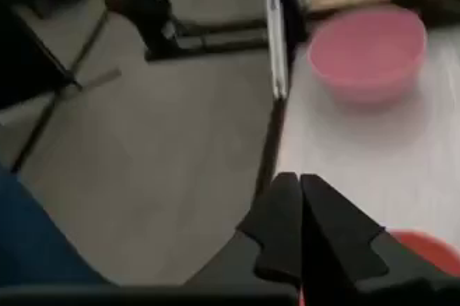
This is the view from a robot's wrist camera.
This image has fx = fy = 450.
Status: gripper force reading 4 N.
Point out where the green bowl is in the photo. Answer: There is no green bowl in view; the bowl at the top right is pink.
Tell me if the pink bowl at (367, 55) would slide into a 8 cm opening without touching the sides. True or false? Answer: False
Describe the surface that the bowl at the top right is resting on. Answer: It is resting on a pale, flat surface like a tabletop.
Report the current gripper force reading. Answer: The gripper force reading is 4 N.
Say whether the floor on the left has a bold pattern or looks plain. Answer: The floor looks plain, with no bold pattern.
